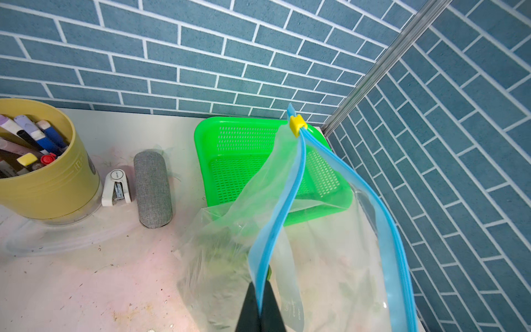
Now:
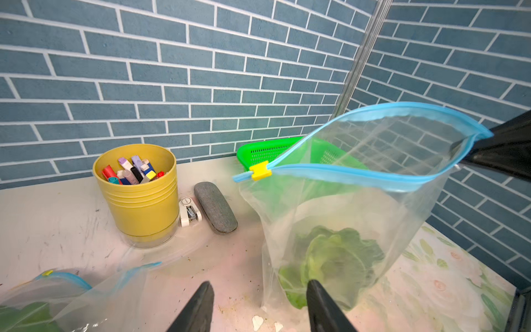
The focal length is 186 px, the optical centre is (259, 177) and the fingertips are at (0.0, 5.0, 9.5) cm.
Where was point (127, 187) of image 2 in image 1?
out of view
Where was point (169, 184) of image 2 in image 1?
[66, 170]
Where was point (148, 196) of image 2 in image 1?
[28, 188]
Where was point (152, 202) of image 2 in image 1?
[38, 193]
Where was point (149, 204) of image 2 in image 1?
[34, 195]
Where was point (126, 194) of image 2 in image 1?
out of view
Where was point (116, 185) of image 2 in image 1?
out of view
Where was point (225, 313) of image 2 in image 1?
[118, 321]
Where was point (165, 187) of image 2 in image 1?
[57, 176]
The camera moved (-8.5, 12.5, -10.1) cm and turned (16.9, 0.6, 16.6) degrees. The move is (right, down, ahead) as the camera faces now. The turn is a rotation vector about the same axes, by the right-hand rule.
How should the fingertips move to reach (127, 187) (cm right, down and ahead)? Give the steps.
Same point in image 1: out of view, so can't triangulate
Depth by eye ~ 26.5 cm
Right of the camera = (x - centre x) * depth / focal length = (127 - 259) * 26.5 / 186 = -18.8 cm
Down from the camera = (y - centre y) * depth / focal length = (187 - 177) * 26.5 / 186 = 1.4 cm
Offset = (right, down, depth) - fingertips = (-18.8, 1.4, 26.5) - (0.0, 5.0, 9.5) = (-18.8, -3.6, 17.0) cm
Between the fingers? no
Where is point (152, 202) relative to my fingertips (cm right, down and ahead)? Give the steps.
Same point in image 1: (38, 193)
Lens distortion: small
Without the rotation = (38, 193) rotated by (-16.9, -0.6, -16.6) degrees = (28, 327)
Disparity in y = 327 - 202 = 125 px
Pixels from centre = 327 - 177 = 150 px
Depth = (focal length * move down - pixels from centre * move ahead) / disparity = (186 * 12.5 - 150 * (-10.1)) / 125 = (2325 - (-1515)) / 125 = 3840 / 125 = 30.7 cm
Right of the camera ~ -17.7 cm
Down from the camera ~ 3.8 cm
Offset = (right, down, depth) - fingertips = (-17.7, 3.8, 30.7) - (0.0, 5.0, 9.5) = (-17.7, -1.2, 21.2) cm
Between the fingers? no
